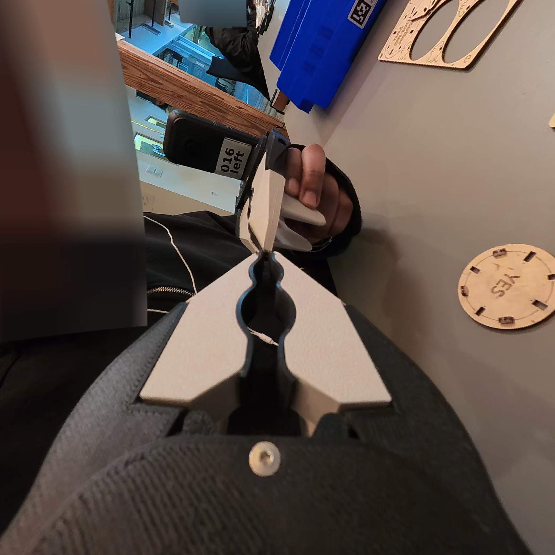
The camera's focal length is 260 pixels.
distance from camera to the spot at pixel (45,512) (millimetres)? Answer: Roughly 45 millimetres
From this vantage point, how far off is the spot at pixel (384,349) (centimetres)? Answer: Roughly 7.9 centimetres
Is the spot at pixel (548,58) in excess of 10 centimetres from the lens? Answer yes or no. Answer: Yes
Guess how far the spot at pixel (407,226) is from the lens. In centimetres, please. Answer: Roughly 25.1 centimetres
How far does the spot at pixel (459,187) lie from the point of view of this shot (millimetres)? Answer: Roughly 213 millimetres
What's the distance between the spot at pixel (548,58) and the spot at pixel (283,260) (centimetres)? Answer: Roughly 22.9 centimetres
